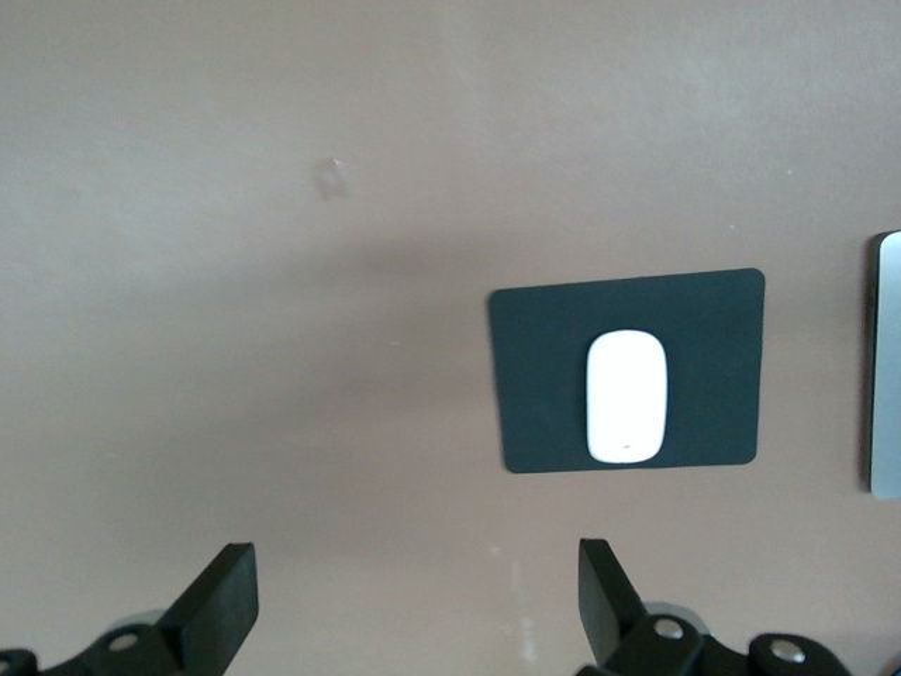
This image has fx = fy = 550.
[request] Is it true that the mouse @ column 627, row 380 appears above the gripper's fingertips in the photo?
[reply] yes
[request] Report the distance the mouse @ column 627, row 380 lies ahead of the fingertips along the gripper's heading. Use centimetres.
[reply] 26.7 centimetres
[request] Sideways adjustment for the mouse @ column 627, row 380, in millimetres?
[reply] right by 145 millimetres
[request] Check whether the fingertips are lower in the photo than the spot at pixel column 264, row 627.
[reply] no
